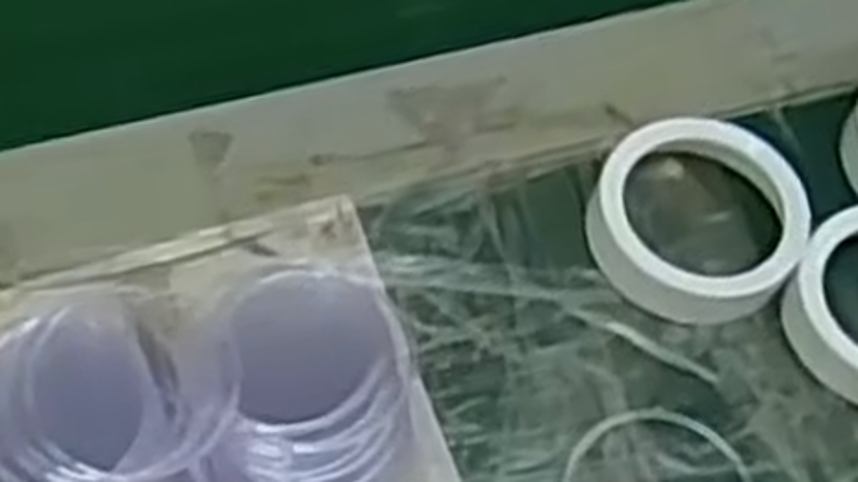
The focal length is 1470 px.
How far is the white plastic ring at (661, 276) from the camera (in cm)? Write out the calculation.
Edges: (584, 221), (811, 221)
Actual span ≈ 5.8 cm
Apparent span = 811 - 584 = 227 px
Depth = focal length × actual span / apparent span = 1470 × 5.8 / 227 = 37.6 cm
